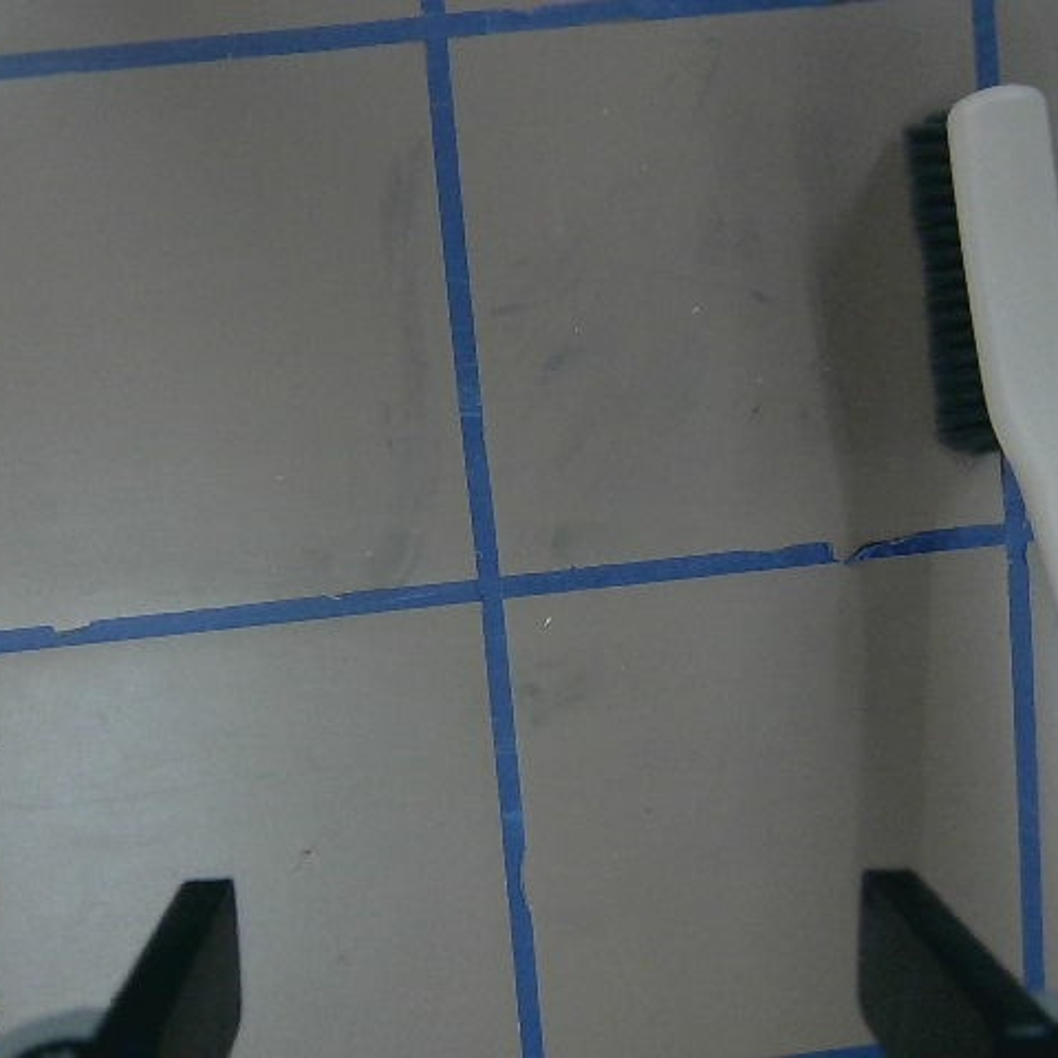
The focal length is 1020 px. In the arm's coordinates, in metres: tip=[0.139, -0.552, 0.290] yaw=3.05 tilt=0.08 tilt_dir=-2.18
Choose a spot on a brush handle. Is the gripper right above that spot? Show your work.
Brush handle: at (999, 126)
Spot straight below the gripper: (472, 644)
Offset right in the picture ≈ 0.203 m
Offset up in the picture ≈ 0.204 m
Picture right, in the arm's axes = (cos(yaw), sin(yaw)) = (cos(3.05), sin(3.05)) = (-0.996, 0.091)
Picture up, in the arm's axes = (-sin(yaw), cos(yaw)) = (-0.091, -0.996)
Move = offset right × picture right + offset up × picture up = 0.203 × (-0.996, 0.091) + 0.204 × (-0.091, -0.996) = (-0.221, -0.185) m
Target = tip + move = (0.139, -0.552) + (-0.221, -0.185) = (-0.082, -0.737) m
Length of the move = √((-0.221)² + (-0.185)²) = 0.288 m
Lined up (within 0.02 m)? 0.288 ≥ 0.02, so no
